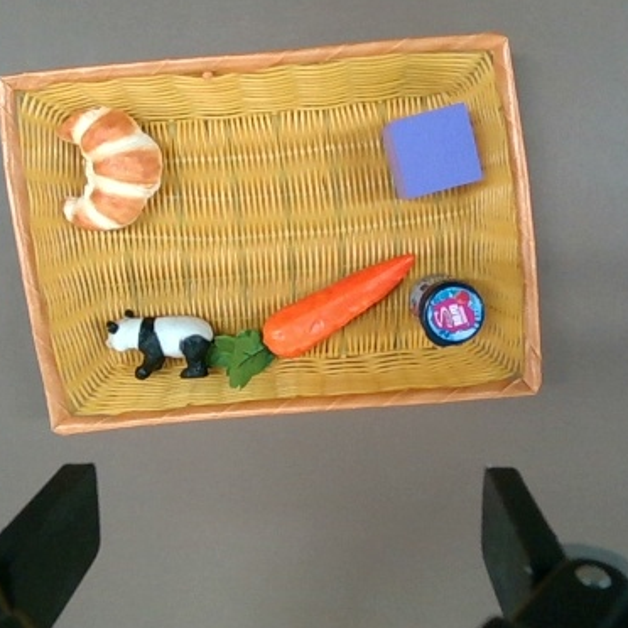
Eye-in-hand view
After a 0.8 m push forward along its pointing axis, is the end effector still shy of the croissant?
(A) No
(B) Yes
(A)

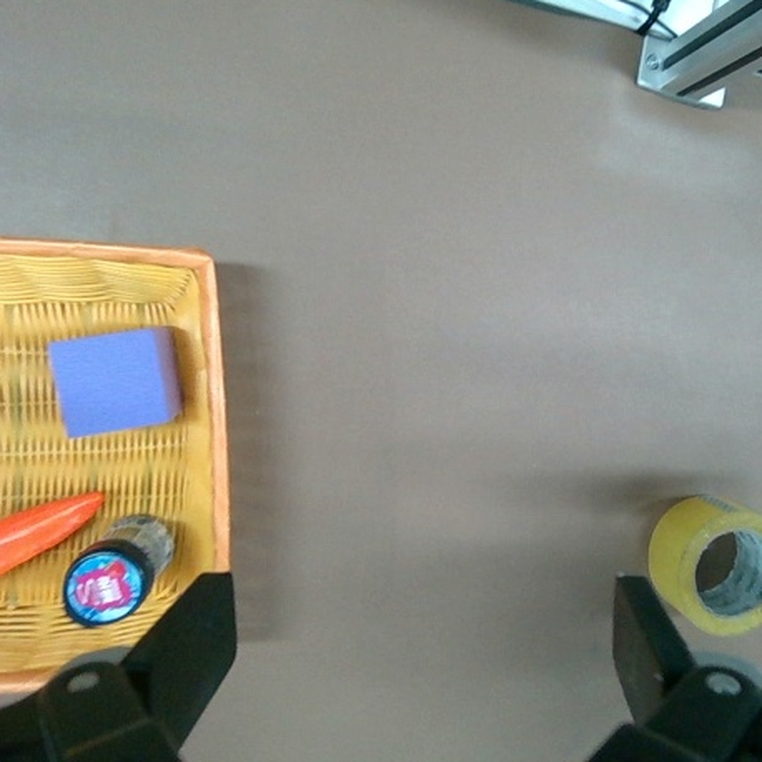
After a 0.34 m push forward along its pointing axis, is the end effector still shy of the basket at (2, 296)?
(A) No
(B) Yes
(A)

